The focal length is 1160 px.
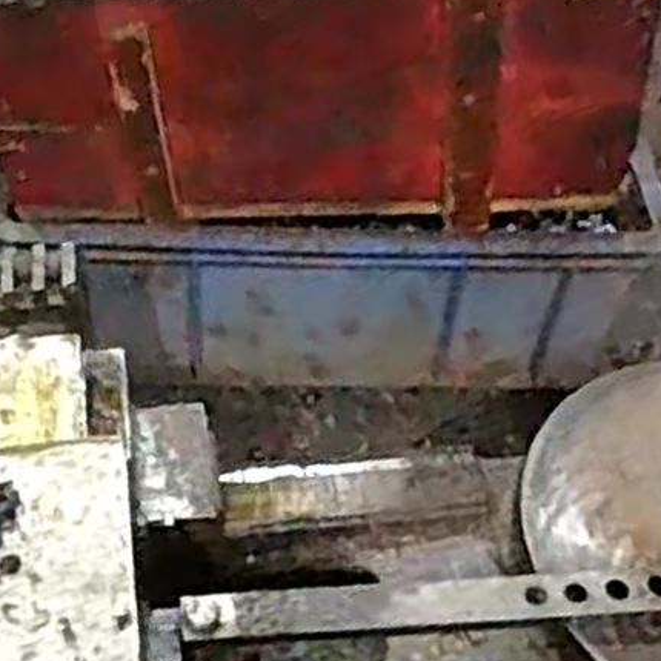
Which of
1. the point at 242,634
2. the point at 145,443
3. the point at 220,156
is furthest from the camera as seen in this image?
the point at 220,156

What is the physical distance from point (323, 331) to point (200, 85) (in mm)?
188

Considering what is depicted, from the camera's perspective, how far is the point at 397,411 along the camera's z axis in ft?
2.53

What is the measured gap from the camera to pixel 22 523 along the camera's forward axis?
472 millimetres

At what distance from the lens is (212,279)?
70.0 cm

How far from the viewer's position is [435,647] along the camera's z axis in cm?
56.2

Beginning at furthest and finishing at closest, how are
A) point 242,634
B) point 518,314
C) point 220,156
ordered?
1. point 518,314
2. point 220,156
3. point 242,634

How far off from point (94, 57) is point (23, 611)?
0.29m

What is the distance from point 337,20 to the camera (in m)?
0.59

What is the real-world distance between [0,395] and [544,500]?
0.872 ft

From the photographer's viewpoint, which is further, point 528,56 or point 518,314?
point 518,314

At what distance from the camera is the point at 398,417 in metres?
0.77

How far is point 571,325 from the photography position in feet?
2.47

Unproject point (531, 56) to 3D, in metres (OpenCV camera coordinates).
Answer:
(0.102, -0.140, 0.592)

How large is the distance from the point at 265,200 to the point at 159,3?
135 mm

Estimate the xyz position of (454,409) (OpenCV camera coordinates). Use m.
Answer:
(0.080, 0.051, 0.776)

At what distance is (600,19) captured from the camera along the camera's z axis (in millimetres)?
580

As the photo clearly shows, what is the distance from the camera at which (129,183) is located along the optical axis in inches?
25.37

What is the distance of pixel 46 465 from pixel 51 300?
0.12 metres

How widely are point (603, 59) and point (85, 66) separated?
0.27 meters

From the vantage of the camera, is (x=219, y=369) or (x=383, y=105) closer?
(x=383, y=105)

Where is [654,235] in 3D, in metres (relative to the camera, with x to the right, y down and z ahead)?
(0.185, -0.055, 0.684)
